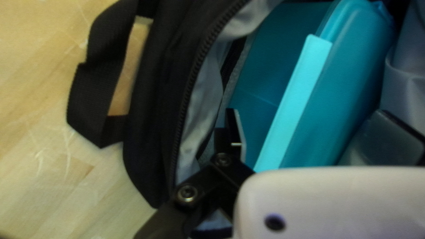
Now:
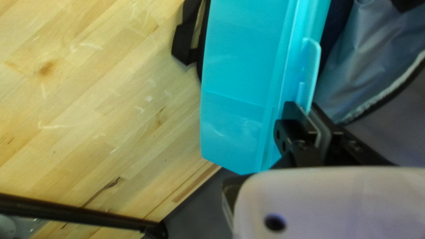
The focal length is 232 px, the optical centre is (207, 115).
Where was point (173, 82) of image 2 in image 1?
[135, 226]
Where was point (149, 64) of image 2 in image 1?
[89, 222]
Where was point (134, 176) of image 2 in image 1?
out of view
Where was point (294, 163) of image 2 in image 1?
on the gripper
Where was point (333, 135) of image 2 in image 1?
on the gripper
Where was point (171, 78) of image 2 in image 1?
[130, 223]
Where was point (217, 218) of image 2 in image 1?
out of view
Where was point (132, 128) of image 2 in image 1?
out of view
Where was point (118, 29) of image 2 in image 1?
[16, 199]
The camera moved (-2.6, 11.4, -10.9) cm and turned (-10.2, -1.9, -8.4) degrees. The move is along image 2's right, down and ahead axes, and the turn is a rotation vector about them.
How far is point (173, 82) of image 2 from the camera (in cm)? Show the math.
Same point in image 1: (135, 226)
Lens distortion: small
Corrected for the turn = (135, 226) rotated by (10.2, 1.9, 8.4) degrees = (136, 168)
Shift in y = 168 - 82 = 86 px
Pixels from centre = 168 - 115 = 53 px
Depth = (focal length · move down - pixels from centre · move ahead) / shift = (232 · 11.4 - 53 · (-10.9)) / 86 = (2644.8 - (-577.7)) / 86 = 3222.5 / 86 = 37.5 cm
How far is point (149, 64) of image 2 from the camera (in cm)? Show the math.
Same point in image 1: (89, 222)
Lens distortion: small
Corrected for the turn = (89, 222) rotated by (10.2, 1.9, 8.4) degrees = (94, 158)
Shift in y = 158 - 64 = 94 px
Pixels from centre = 158 - 115 = 43 px
Depth = (focal length · move down - pixels from centre · move ahead) / shift = (232 · 11.4 - 43 · (-10.9)) / 94 = (2644.8 - (-468.7)) / 94 = 3113.5 / 94 = 33.1 cm
